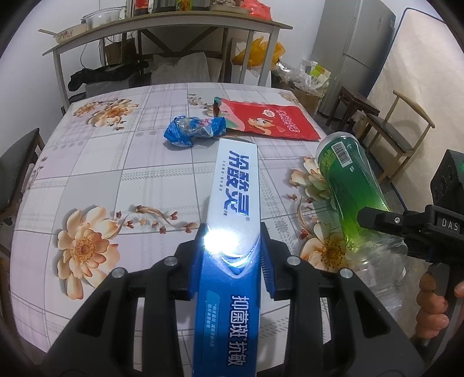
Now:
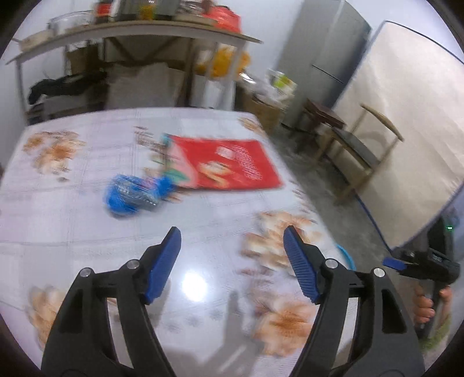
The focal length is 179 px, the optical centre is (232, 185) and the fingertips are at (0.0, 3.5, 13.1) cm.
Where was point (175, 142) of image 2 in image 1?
[224, 102]
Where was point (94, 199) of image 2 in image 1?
[150, 138]
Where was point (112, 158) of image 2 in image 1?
[166, 113]
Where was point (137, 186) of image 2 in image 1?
[195, 123]
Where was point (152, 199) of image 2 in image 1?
[208, 133]
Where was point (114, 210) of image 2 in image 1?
[171, 142]
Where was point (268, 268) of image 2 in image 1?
[311, 198]
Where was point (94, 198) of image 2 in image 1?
[150, 138]
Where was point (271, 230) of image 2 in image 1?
[312, 170]
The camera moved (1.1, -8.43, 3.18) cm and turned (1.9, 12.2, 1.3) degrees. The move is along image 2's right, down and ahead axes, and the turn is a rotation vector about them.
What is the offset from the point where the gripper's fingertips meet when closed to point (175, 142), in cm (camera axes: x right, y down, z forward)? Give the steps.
Match in image 1: (224, 102)
Lens distortion: too large to triangulate
Depth: about 31.6 cm
Right of the camera: about -10.8 cm
Down from the camera: about -7.9 cm
From the fingertips = (right, down, depth) - fingertips = (-10.8, -7.9, 31.6) - (0.0, 3.5, 13.1) = (-10.8, -11.4, 18.5) cm
Between the fingers? no
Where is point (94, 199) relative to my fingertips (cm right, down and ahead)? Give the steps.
Match in image 1: (150, 138)
Lens distortion: too large to triangulate
Depth: about 19.9 cm
Right of the camera: about -19.9 cm
Down from the camera: about 2.1 cm
From the fingertips = (right, down, depth) - fingertips = (-19.9, 2.1, 19.9) - (0.0, 3.5, 13.1) = (-19.9, -1.4, 6.8) cm
Between the fingers? no
